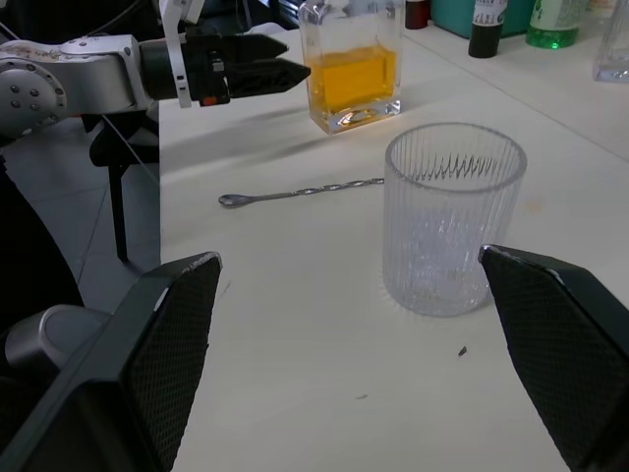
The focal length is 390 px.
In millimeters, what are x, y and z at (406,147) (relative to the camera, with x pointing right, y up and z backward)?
(52, 49, -221)

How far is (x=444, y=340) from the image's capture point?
22.3 cm

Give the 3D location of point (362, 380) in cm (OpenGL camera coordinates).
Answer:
(2.5, -8.0, -21.0)

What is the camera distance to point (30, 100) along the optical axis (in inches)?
12.00

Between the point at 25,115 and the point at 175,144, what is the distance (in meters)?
0.138

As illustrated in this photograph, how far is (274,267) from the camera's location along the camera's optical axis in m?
0.277

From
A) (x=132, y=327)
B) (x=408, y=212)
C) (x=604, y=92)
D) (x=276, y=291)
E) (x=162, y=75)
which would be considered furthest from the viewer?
(x=604, y=92)

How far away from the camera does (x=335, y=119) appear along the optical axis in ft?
1.318

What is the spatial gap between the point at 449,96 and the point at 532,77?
0.113 m

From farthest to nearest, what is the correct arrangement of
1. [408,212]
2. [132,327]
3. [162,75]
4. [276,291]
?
[162,75] > [276,291] > [408,212] > [132,327]

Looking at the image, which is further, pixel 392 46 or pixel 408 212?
pixel 392 46

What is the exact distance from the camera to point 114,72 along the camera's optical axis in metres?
0.317

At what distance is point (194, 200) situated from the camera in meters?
0.344

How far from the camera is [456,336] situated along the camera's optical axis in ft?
0.734

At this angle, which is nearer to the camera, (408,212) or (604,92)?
(408,212)

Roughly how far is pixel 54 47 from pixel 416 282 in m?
0.344

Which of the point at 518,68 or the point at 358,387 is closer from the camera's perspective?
the point at 358,387

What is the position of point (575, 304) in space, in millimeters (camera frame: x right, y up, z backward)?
(46, -13, -68)

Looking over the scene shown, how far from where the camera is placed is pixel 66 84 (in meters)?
0.309

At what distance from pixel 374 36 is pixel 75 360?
1.257 ft

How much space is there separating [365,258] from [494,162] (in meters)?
0.109

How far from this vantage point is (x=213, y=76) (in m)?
0.335

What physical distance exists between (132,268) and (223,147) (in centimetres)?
114.4
